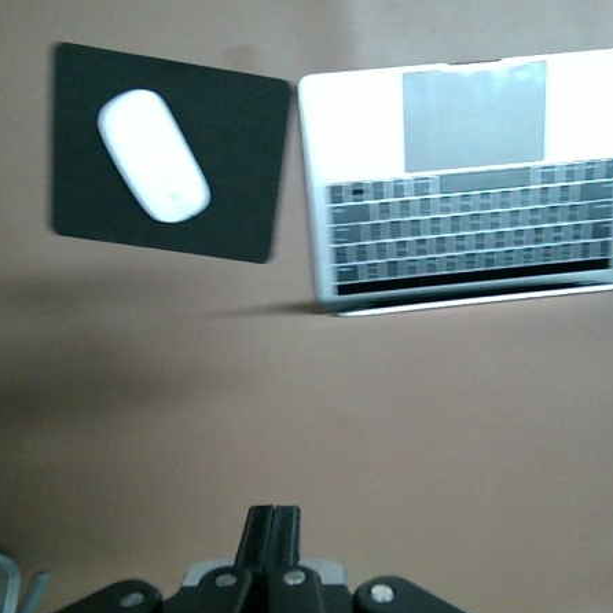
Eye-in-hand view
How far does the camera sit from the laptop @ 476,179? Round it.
19 inches.
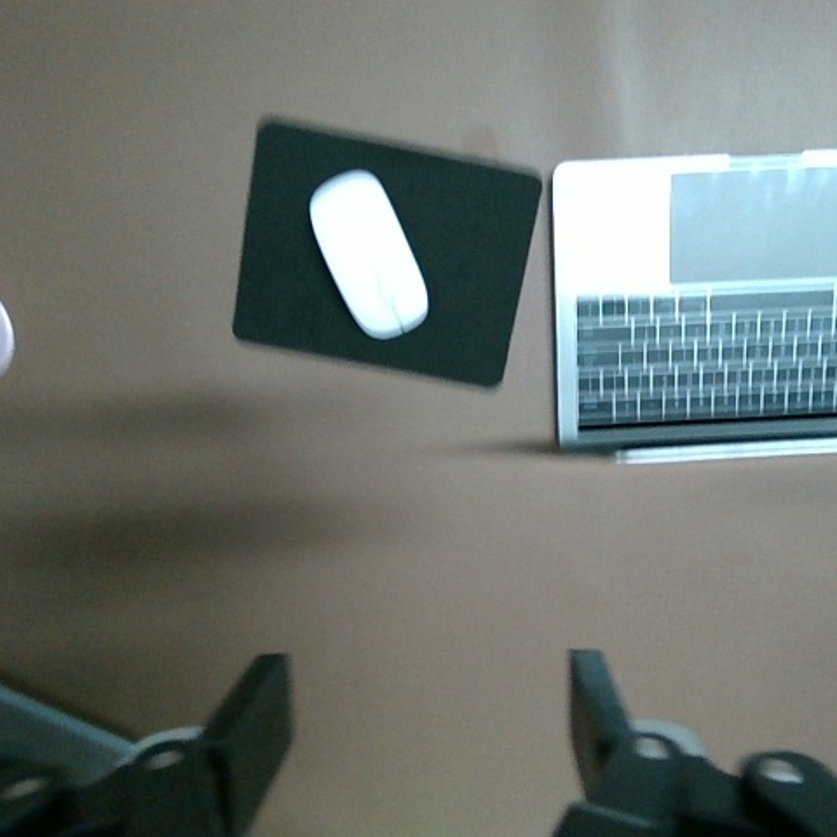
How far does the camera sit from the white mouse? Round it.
18 inches.
